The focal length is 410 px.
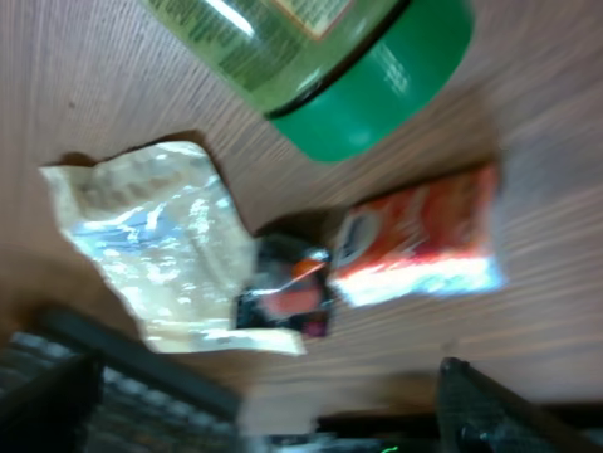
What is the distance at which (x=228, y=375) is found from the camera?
1.768ft

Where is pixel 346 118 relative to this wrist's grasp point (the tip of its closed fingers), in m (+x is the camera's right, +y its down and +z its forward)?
(0.021, -0.063, 0.016)

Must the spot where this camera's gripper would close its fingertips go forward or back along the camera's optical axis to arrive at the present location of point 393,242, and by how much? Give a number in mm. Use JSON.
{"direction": "forward", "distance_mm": 89}

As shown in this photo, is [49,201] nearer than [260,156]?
No

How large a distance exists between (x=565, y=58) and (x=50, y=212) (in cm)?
35.0

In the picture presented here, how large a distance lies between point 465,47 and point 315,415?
0.553 meters

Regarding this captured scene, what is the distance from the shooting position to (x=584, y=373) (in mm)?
313

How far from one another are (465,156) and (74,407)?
17.9 cm

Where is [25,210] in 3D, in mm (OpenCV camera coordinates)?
(-239, -14, 331)

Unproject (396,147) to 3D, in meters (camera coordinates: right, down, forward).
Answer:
(0.044, -0.037, 0.196)

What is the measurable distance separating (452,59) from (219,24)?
0.061 metres

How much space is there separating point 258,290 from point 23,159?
19.5cm

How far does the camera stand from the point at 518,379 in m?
0.345

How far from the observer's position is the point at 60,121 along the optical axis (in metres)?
0.235

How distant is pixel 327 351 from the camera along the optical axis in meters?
0.397

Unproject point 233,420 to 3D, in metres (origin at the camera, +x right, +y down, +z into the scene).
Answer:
(-0.098, 0.278, 0.574)

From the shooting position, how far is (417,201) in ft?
0.638

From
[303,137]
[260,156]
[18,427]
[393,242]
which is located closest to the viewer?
[18,427]

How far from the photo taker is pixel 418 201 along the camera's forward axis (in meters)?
0.194

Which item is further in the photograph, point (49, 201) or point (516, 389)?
point (516, 389)

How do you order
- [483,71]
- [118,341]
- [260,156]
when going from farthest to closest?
[118,341]
[260,156]
[483,71]

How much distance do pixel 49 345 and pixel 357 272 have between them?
1.493ft

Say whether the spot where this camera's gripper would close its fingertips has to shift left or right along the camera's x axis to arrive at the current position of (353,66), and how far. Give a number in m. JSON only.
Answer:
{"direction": "right", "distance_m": 0.021}

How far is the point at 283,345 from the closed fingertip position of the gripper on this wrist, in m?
0.280

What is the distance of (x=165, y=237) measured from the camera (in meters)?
0.265

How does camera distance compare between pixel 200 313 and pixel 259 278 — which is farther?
pixel 200 313

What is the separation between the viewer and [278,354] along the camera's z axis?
1.422 feet
